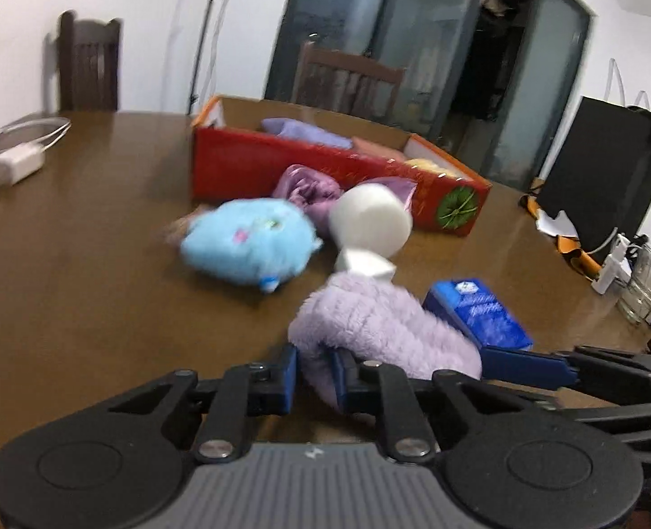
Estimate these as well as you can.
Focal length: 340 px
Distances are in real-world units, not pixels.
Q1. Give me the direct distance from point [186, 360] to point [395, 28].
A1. 220.6 centimetres

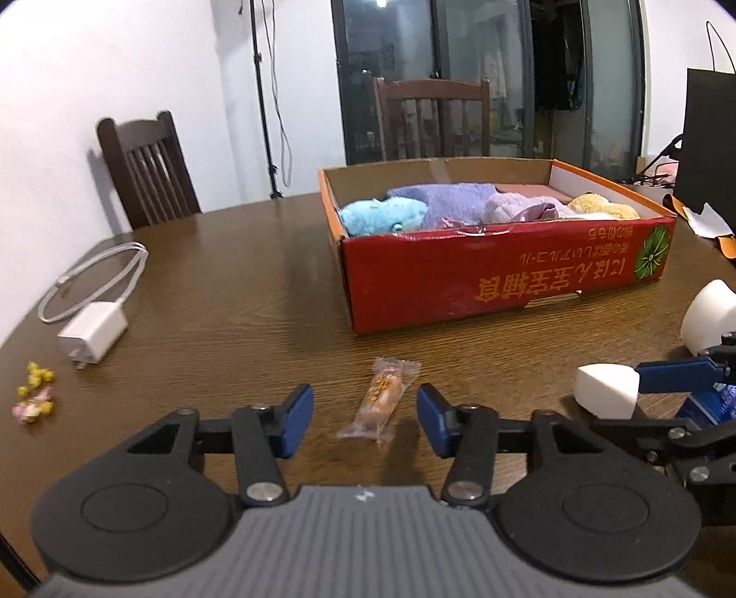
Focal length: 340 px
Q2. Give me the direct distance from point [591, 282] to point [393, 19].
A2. 194.4 centimetres

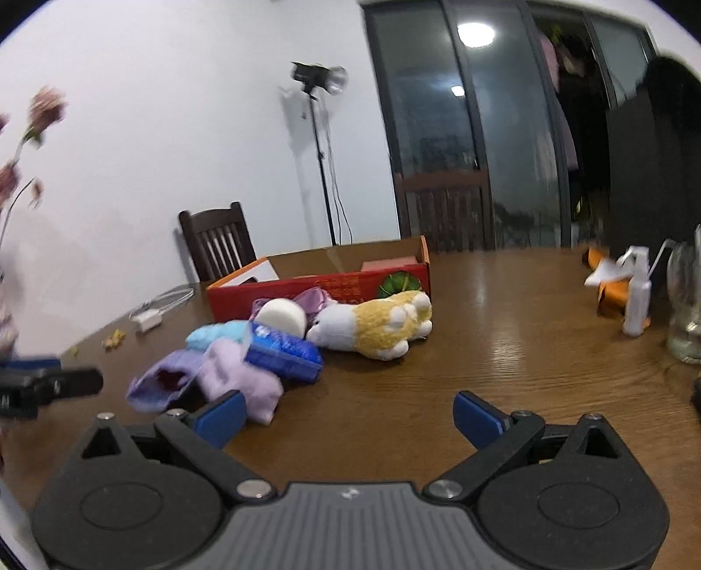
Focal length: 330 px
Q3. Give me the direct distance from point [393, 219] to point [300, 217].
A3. 59.0 centimetres

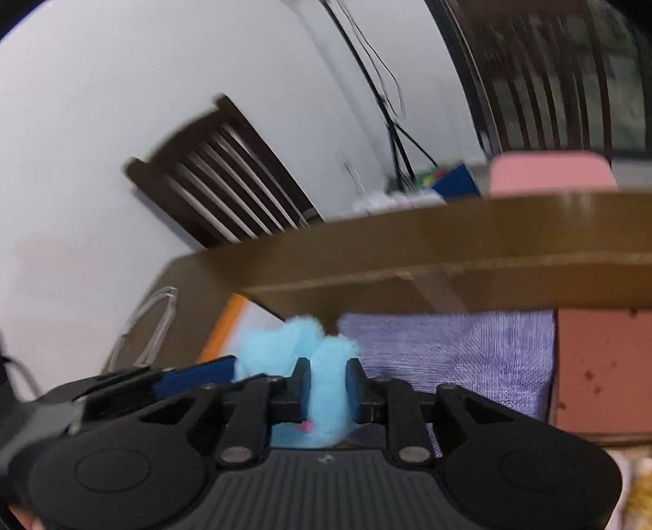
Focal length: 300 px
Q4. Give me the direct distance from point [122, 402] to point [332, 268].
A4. 22.8 centimetres

